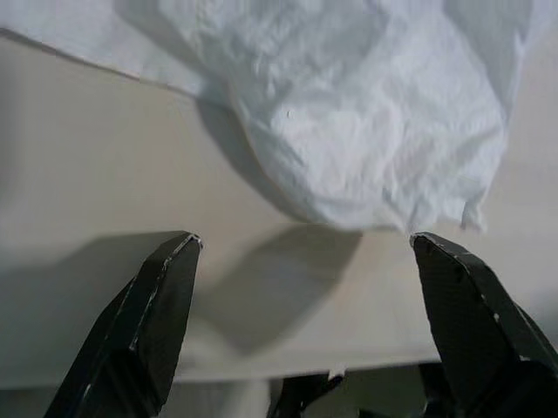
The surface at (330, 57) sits 8.6 cm from the camera.
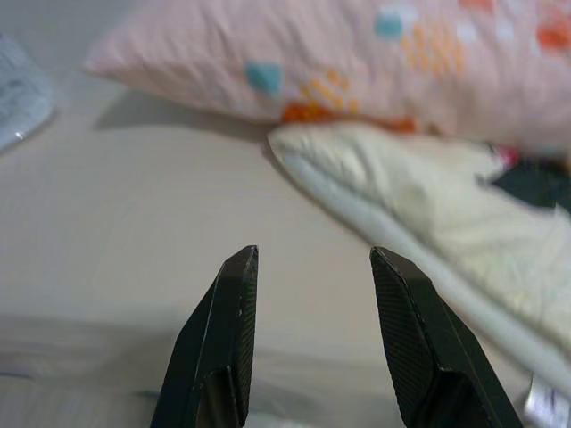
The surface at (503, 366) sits 31.7 cm from the camera.
